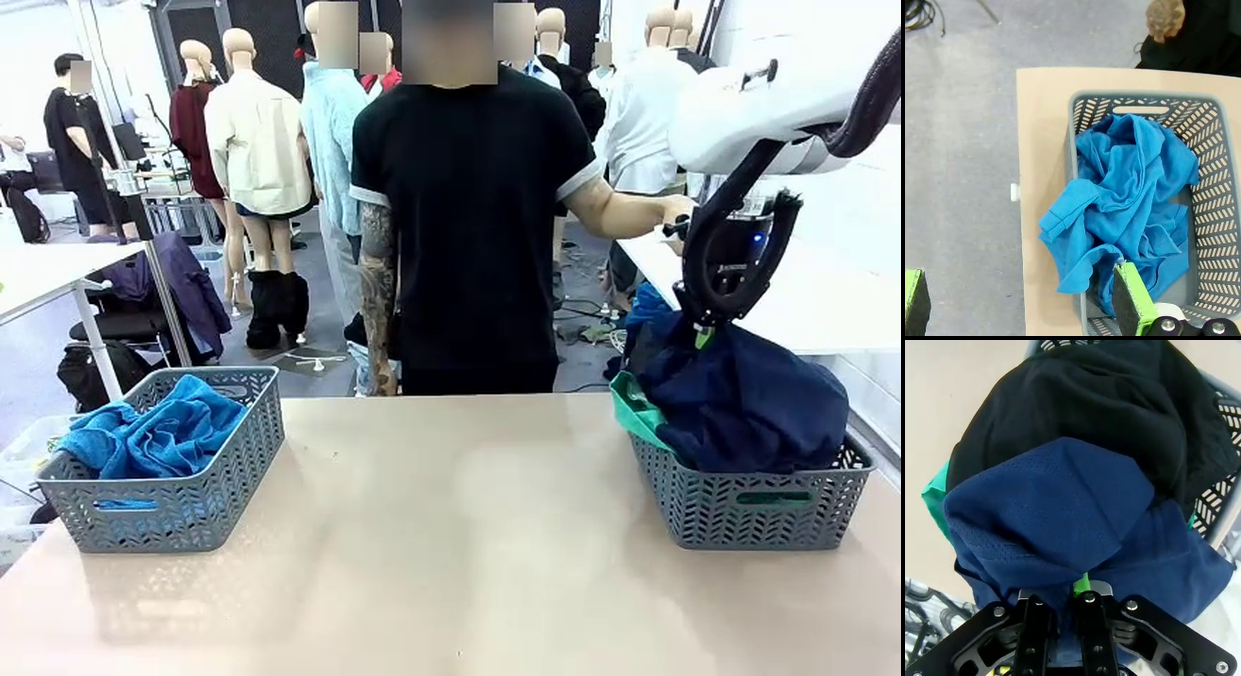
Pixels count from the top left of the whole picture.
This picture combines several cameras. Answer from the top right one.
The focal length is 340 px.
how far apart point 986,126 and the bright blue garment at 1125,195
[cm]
111

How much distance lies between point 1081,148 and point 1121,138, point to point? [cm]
6

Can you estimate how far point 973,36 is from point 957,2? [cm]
26

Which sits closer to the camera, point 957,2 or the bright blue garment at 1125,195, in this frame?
bright blue garment at 1125,195

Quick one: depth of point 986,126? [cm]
141

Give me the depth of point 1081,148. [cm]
45

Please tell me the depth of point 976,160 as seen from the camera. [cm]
136

